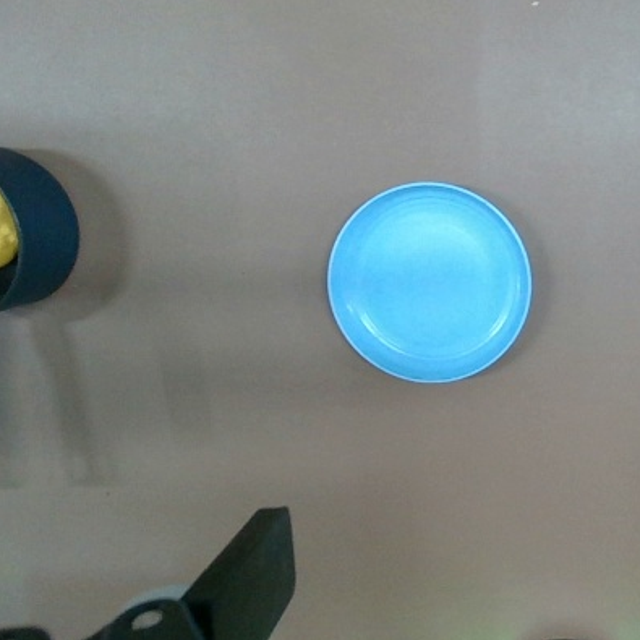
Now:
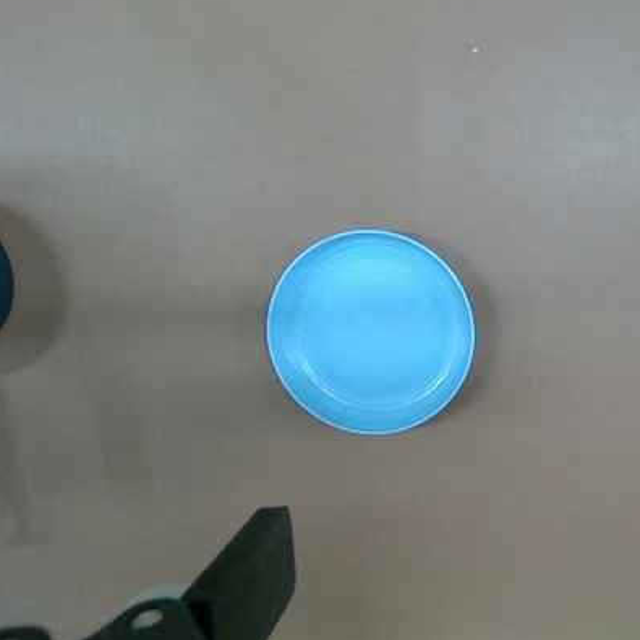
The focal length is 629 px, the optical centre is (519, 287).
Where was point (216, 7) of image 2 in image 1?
out of view
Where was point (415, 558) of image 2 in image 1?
[467, 502]
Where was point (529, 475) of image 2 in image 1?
[578, 424]
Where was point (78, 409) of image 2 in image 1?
[142, 356]
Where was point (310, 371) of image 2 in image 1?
[368, 321]
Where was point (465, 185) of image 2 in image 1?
[523, 139]
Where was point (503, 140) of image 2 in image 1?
[561, 94]
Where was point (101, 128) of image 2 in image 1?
[163, 79]
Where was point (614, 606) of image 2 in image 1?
out of view
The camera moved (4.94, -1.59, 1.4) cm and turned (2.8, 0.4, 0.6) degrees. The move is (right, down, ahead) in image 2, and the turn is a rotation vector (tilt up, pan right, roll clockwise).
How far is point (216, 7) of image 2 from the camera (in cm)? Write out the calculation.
Match in image 1: out of view, so can't triangulate
Depth by eye ≈ 57.4 cm
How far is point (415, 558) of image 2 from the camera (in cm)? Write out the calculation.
Match in image 1: (467, 502)
Lens distortion: small
Without the rotation = (467, 502) rotated by (-2.8, -0.4, -0.6) degrees = (464, 538)
Disparity in x = 464 − 415 = 49 px
Pixels from centre = 464 − 519 = -55 px
Depth = (focal length × move right − pixels from centre × move ahead) / disparity = (629 × 4.94 − (-55) × 1.4) / 49 = (3107.26 − (-77)) / 49 = 3184.26 / 49 = 65.0 cm
